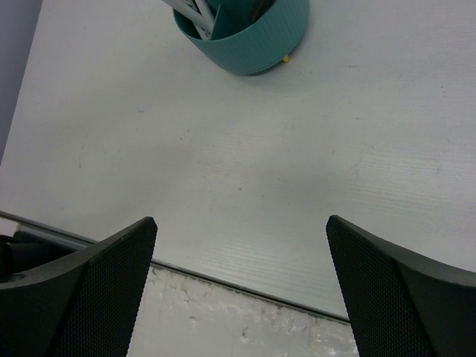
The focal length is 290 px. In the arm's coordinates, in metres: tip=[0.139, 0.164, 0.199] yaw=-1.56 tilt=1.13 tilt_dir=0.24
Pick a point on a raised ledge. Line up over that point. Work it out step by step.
Raised ledge: at (245, 313)
Going straight down, the gripper lands at: (320, 230)
Error right in the picture ≈ -0.088 m
Error up in the picture ≈ -0.092 m
Picture right, in the arm's axes = (cos(yaw), sin(yaw)) = (cos(-1.56), sin(-1.56)) = (0.011, -1.000)
Picture up, in the arm's axes = (-sin(yaw), cos(yaw)) = (1.000, 0.011)
Move = error right · picture right + error up · picture up = -0.088 · (0.011, -1.000) + (-0.092) · (1.000, 0.011) = (-0.093, 0.087) m
Target = tip + move = (0.139, 0.164) + (-0.093, 0.087) = (0.046, 0.251) m
Distance to move = √((-0.093)² + 0.087²) = 0.127 m
Lined up before the move (within 0.02 m)? 0.127 ≥ 0.02, so no
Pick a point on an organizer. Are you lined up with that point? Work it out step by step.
Organizer: at (253, 41)
Going straight down, the gripper lands at: (320, 230)
Error right in the picture ≈ -0.044 m
Error up in the picture ≈ 0.194 m
Picture right, in the arm's axes = (cos(yaw), sin(yaw)) = (cos(-1.56), sin(-1.56)) = (0.011, -1.000)
Picture up, in the arm's axes = (-sin(yaw), cos(yaw)) = (1.000, 0.011)
Move = error right · picture right + error up · picture up = -0.044 · (0.011, -1.000) + 0.194 · (1.000, 0.011) = (0.194, 0.046) m
Target = tip + move = (0.139, 0.164) + (0.194, 0.046) = (0.333, 0.210) m
Distance to move = √(0.194² + 0.046²) = 0.199 m
Lined up (within 0.02 m)? 0.199 ≥ 0.02, so no
